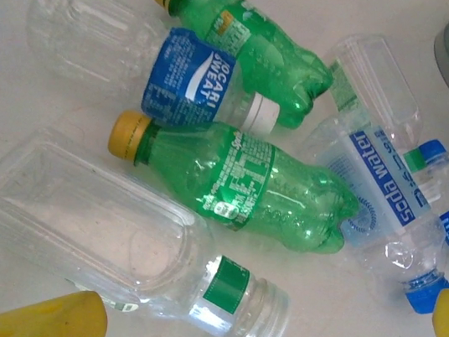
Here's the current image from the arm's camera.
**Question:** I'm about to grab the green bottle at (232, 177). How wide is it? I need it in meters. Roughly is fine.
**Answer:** Something like 0.05m.

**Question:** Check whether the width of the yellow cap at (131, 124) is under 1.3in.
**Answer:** Yes.

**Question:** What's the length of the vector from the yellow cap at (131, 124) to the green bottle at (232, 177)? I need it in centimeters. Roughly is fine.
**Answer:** 7cm or so.

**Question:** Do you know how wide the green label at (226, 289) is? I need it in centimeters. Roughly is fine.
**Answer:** I'd estimate 2cm.

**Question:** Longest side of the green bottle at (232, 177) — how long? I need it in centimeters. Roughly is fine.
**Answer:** I'd put the green bottle at (232, 177) at 15cm.

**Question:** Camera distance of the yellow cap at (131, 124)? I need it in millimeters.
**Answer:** The depth is 190mm.

